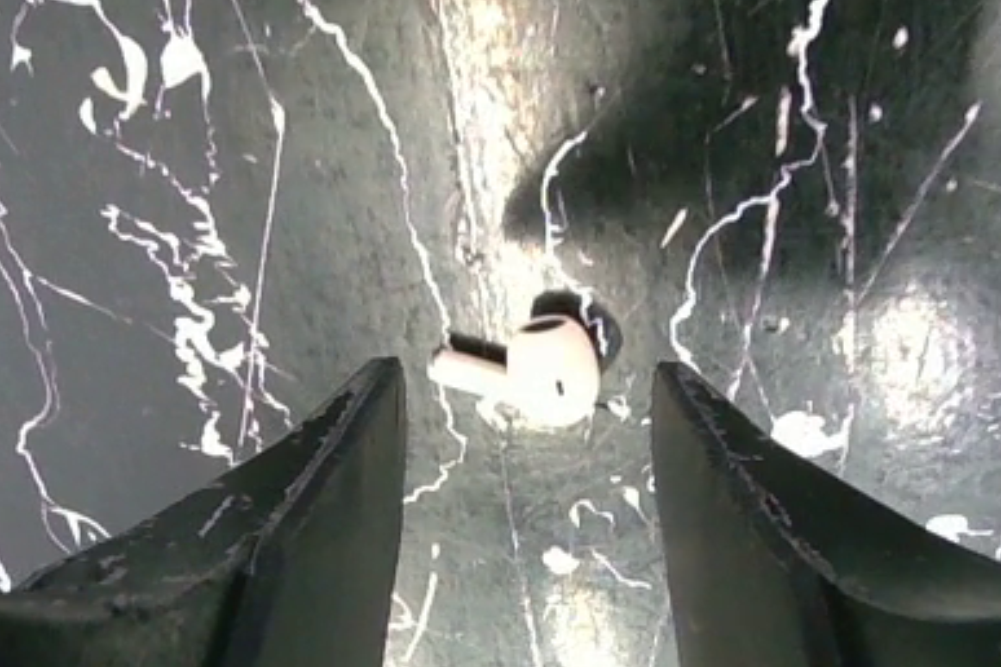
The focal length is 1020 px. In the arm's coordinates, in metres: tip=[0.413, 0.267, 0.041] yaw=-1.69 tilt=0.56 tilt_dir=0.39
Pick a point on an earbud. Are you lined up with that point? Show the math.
Earbud: pixel (549, 378)
Spot straight below the gripper: (572, 304)
Error right in the picture ~ -0.003 m
Error up in the picture ~ -0.012 m
Picture right, in the arm's axes = (cos(yaw), sin(yaw)) = (cos(-1.69), sin(-1.69)) = (-0.119, -0.993)
Picture up, in the arm's axes = (-sin(yaw), cos(yaw)) = (0.993, -0.119)
Move = error right * picture right + error up * picture up = -0.003 * (-0.119, -0.993) + (-0.012) * (0.993, -0.119) = (-0.012, 0.004) m
New position = tip + move = (0.413, 0.267) + (-0.012, 0.004) = (0.401, 0.271) m
Distance to move = sqrt((-0.012)**2 + 0.004**2) = 0.013 m
Lined up (within 0.02 m)? 0.013 < 0.02, so yes
